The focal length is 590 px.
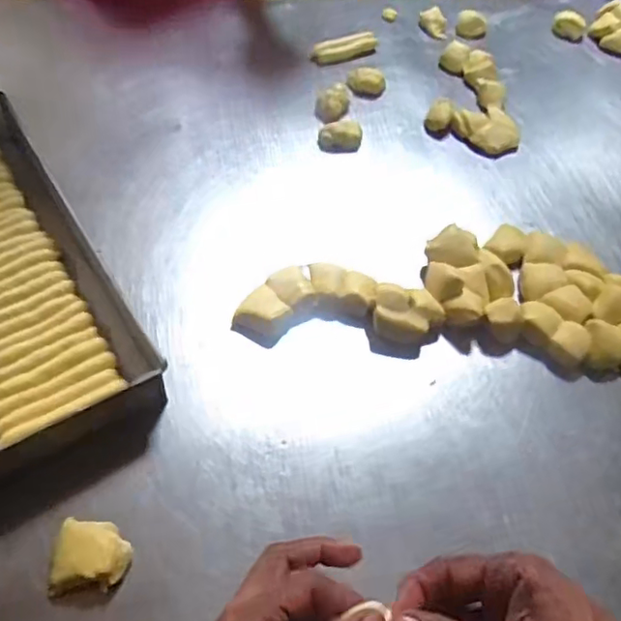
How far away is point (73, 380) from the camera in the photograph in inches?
19.75

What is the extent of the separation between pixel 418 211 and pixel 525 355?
8.71 inches

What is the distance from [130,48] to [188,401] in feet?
1.880

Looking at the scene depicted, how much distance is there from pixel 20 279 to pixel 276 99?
1.378 ft

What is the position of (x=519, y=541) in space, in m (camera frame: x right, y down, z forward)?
(0.165, 0.181, 0.465)

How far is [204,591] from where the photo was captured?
426 millimetres

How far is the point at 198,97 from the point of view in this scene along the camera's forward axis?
78.5cm

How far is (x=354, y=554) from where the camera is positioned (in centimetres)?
35.6

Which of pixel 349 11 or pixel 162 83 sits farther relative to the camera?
pixel 349 11

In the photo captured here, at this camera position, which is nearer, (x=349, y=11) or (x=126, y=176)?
(x=126, y=176)

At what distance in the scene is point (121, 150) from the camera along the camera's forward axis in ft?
2.314

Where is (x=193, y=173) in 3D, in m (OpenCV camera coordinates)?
(-0.139, -0.163, 0.703)

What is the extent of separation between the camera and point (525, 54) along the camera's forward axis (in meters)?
0.935

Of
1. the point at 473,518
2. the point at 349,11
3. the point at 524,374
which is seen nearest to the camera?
the point at 473,518

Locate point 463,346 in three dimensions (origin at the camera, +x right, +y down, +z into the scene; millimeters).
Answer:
(149, 35, 573)

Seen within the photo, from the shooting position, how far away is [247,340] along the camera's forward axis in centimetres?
55.6

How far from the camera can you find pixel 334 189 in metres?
0.714

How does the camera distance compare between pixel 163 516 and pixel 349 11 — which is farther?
pixel 349 11

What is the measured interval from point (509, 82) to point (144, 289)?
62.3 cm

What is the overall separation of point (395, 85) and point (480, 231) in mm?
285

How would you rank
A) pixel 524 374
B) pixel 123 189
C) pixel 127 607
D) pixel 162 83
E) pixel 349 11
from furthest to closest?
pixel 349 11
pixel 162 83
pixel 123 189
pixel 524 374
pixel 127 607

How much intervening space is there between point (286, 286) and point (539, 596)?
356 millimetres

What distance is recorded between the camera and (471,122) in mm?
778
